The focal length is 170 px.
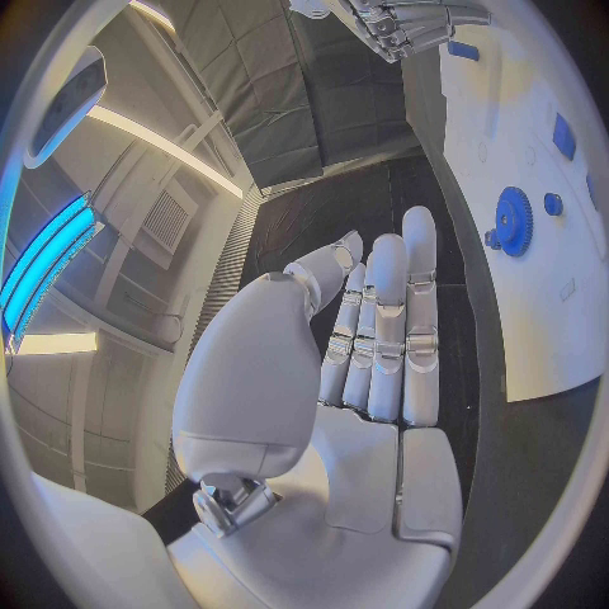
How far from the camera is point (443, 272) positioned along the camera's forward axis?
0.658m

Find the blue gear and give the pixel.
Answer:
(513, 222)

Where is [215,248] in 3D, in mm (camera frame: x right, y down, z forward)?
(-983, -490, 1645)

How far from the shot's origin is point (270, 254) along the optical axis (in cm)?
117.6

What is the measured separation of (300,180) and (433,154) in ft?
4.178

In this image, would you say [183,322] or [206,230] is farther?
[206,230]

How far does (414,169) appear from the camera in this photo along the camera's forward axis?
895mm

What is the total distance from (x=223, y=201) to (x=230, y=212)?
314 millimetres

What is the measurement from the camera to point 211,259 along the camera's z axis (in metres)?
1.595

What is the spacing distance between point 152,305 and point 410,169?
2558 mm

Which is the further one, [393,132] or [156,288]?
[156,288]

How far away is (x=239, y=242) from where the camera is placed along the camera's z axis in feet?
4.805

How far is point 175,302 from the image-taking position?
155.1 centimetres

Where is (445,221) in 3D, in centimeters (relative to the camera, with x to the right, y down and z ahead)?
(74.0, -36.1, 70.9)

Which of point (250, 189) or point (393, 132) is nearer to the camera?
point (393, 132)

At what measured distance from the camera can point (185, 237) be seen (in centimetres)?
174.1

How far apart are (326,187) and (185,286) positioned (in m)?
1.584

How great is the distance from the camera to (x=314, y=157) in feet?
3.760
